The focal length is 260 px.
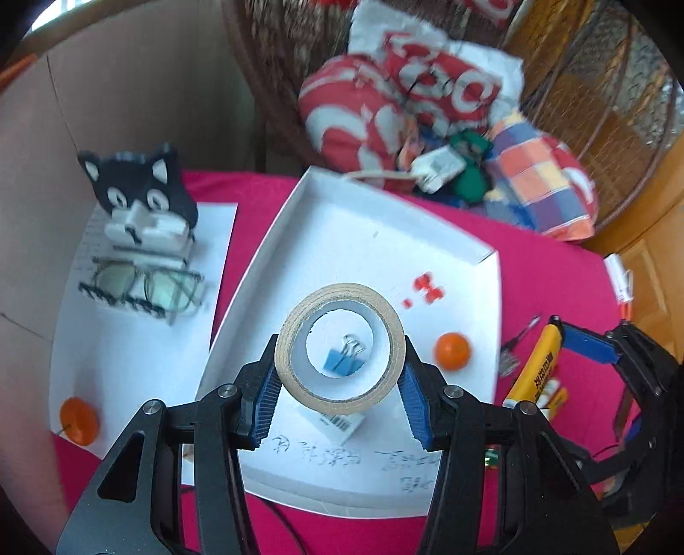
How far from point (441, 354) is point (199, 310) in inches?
9.24

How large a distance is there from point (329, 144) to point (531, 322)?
1.224 ft

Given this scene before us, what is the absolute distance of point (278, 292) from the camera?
0.808 feet

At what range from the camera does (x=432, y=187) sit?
1.170 ft

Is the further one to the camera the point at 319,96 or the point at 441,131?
the point at 441,131

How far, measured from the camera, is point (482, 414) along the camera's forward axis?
0.062 m

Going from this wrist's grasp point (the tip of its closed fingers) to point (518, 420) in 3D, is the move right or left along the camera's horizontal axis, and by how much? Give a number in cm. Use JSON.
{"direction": "right", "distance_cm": 5.4}

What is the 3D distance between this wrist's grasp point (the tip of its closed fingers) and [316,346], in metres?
0.108

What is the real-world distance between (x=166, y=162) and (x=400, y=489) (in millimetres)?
346

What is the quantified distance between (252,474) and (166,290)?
0.179 m

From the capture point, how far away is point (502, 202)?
1.523ft

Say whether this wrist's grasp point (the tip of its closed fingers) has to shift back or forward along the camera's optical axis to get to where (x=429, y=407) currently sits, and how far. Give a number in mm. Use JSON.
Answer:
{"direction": "back", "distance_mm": 61}

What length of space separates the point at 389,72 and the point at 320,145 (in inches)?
15.26

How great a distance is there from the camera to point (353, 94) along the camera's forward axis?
11.45 inches

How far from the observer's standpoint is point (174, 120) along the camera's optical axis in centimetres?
35.2

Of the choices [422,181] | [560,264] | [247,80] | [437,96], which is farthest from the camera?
[437,96]

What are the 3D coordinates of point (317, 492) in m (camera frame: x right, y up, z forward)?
(-0.018, -0.184, 0.171)

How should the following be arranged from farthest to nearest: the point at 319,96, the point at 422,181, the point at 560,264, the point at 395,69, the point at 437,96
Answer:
the point at 437,96
the point at 395,69
the point at 560,264
the point at 422,181
the point at 319,96

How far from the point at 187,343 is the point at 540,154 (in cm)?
75.5

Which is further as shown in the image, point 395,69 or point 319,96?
point 395,69

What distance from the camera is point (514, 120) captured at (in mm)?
496

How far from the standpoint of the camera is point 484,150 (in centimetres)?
51.1

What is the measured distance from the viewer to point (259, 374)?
84mm

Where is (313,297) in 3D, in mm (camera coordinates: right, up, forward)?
(-9, -7, 99)

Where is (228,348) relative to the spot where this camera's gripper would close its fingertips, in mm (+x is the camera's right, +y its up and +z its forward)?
(-93, -25, 75)

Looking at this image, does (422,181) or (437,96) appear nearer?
(422,181)

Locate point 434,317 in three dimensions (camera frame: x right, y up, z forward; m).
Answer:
(0.105, -0.043, 0.274)
